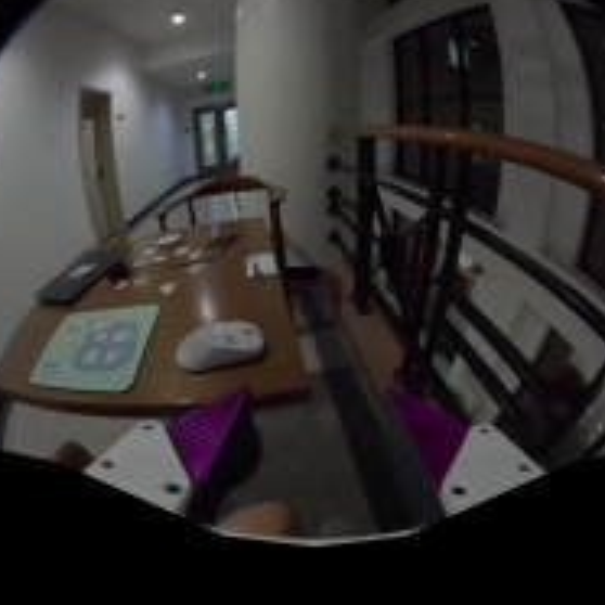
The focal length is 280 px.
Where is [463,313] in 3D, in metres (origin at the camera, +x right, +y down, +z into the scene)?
(0.404, 0.033, 0.638)

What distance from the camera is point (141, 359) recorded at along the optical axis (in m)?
0.38

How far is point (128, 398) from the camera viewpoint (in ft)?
1.03

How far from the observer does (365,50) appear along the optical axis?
4255mm

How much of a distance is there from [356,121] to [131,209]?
367.7 centimetres

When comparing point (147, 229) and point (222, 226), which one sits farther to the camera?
point (147, 229)

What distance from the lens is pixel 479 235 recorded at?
0.54 meters

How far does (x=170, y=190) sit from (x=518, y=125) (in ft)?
21.30

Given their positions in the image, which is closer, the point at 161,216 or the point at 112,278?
the point at 112,278

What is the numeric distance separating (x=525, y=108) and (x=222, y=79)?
614.9cm

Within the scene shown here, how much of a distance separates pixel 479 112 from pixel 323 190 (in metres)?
3.75

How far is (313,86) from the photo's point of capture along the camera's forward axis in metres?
1.31

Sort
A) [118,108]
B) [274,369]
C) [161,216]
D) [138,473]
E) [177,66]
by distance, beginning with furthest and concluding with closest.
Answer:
1. [177,66]
2. [118,108]
3. [161,216]
4. [274,369]
5. [138,473]

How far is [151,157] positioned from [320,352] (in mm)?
4850

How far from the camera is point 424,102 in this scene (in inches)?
165.78

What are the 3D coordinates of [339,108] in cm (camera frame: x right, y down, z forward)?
(21.7, -118.3, 144.3)

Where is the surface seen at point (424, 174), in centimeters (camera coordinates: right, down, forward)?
(235.7, -248.5, 477.0)

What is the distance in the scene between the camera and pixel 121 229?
11.047 ft

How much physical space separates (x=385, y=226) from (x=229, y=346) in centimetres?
88.9

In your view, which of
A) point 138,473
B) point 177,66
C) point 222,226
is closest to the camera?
point 138,473

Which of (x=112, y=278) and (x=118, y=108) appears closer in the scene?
(x=112, y=278)

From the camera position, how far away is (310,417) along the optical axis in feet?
3.94

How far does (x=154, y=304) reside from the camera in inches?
19.86
